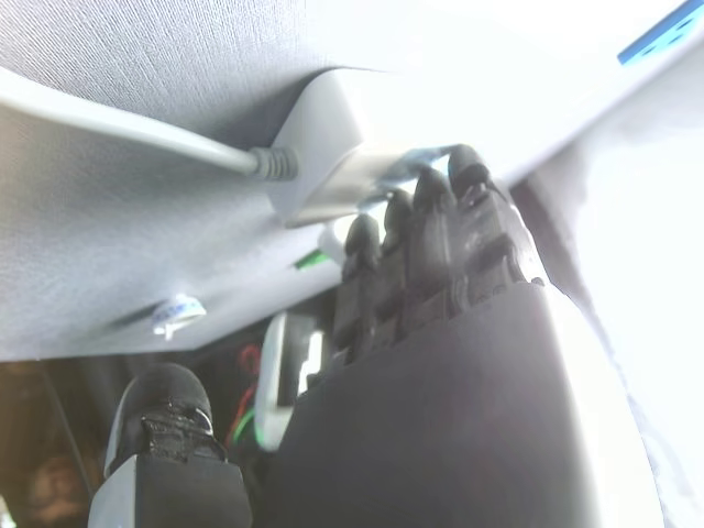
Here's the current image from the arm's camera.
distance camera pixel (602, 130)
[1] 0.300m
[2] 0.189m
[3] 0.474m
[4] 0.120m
[3]
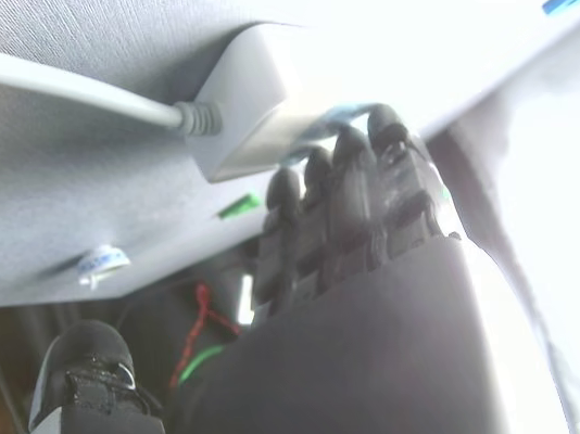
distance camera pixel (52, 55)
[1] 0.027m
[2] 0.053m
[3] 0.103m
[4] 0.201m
[3]
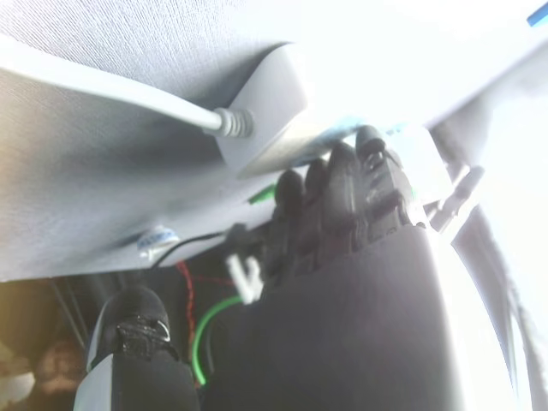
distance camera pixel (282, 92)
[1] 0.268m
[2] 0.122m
[2]
